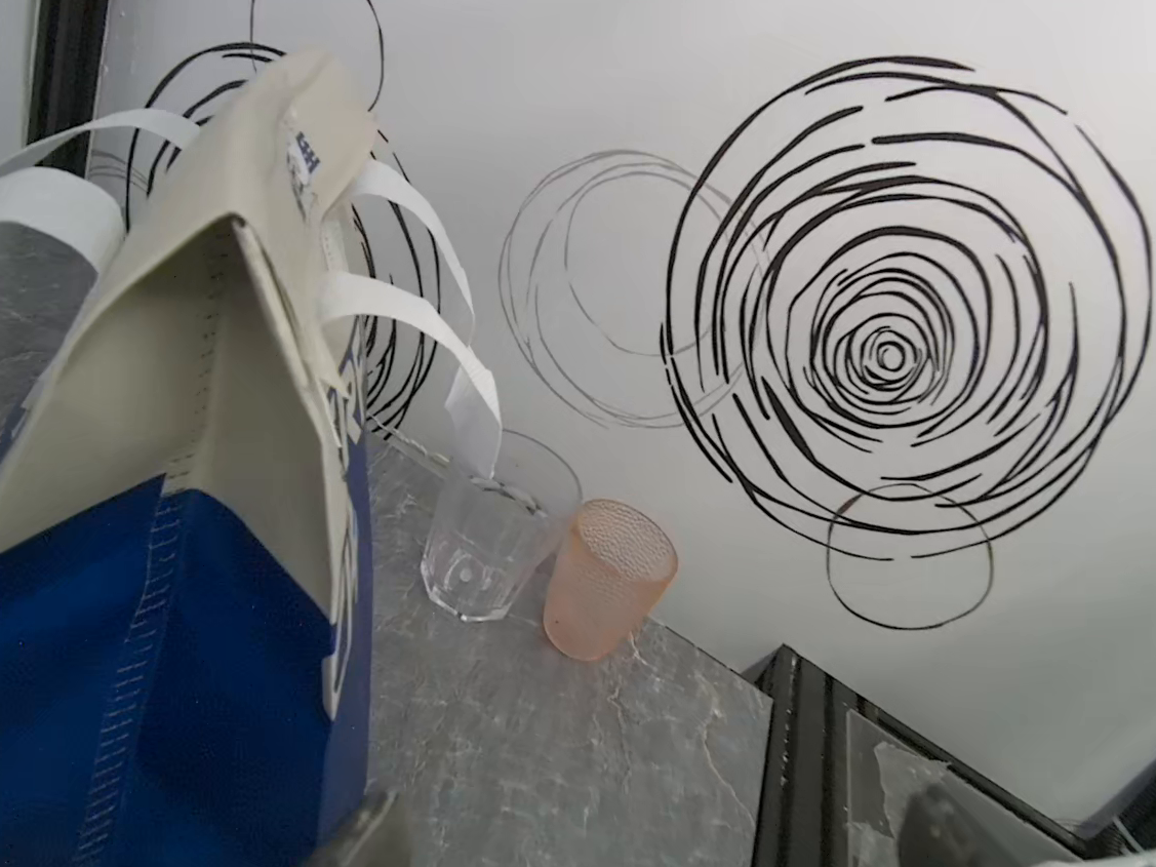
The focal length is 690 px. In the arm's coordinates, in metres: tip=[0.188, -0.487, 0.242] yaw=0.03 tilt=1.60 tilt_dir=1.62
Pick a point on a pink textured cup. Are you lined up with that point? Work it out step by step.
Pink textured cup: pixel (610, 594)
Spot straight below the gripper: below the picture
Gap right in the picture ≈ 0.058 m
Gap up in the picture ≈ 0.272 m
Picture right, in the arm's axes = (cos(yaw), sin(yaw)) = (cos(0.03), sin(0.03)) = (1.000, 0.030)
Picture up, in the arm's axes = (-sin(yaw), cos(yaw)) = (-0.030, 1.000)
Move = gap right × picture right + gap up × picture up = 0.058 × (1.000, 0.030) + 0.272 × (-0.030, 1.000) = (0.050, 0.274) m
Target = tip + move = (0.188, -0.487) + (0.050, 0.274) = (0.238, -0.213) m
Length of the move = √(0.050² + 0.274²) = 0.279 m
Lined up (within 0.02 m)? 0.279 ≥ 0.02, so no
